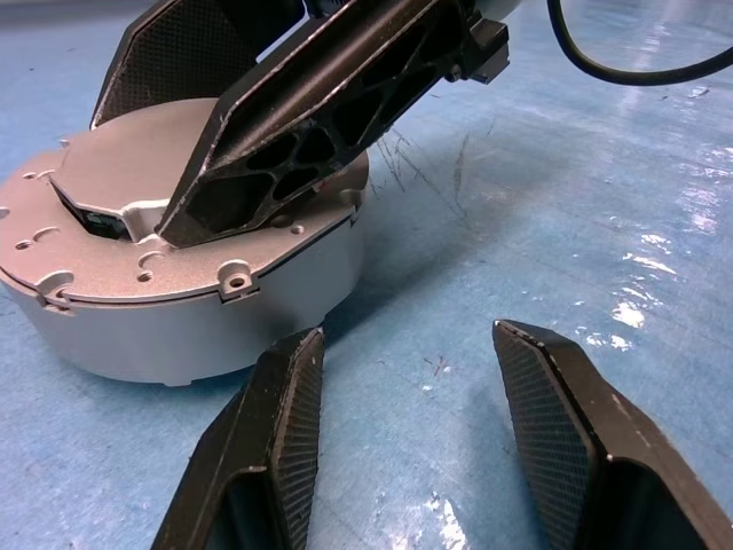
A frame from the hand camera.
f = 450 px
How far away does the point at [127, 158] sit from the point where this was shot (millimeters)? Roughly 105 millimeters.
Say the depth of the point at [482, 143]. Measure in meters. The depth is 0.219 meters.
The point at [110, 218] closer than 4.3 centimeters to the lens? nope
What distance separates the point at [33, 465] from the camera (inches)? 3.7 inches or so.
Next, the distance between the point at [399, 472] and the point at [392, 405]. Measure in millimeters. They're about 17 millimeters apart.
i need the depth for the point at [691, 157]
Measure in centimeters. 21.8 centimeters or so.
